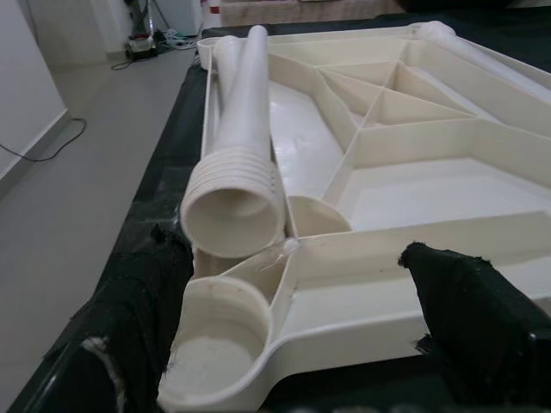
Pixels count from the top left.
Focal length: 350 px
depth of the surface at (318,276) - 19 cm
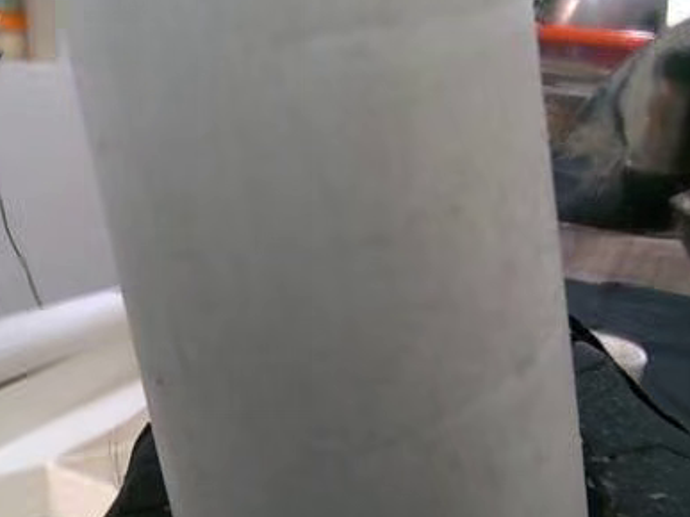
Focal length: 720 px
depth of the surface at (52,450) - 36 cm
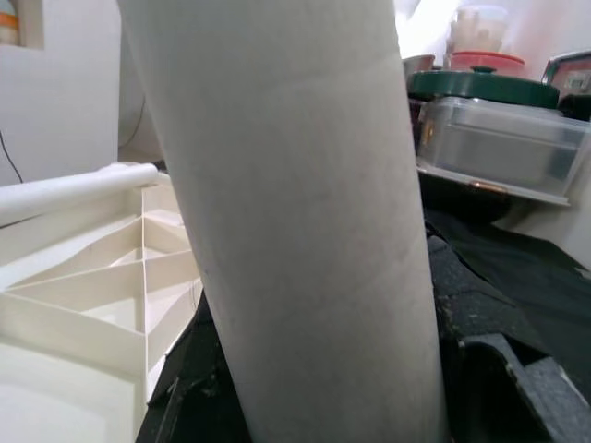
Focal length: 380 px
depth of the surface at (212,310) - 6 cm
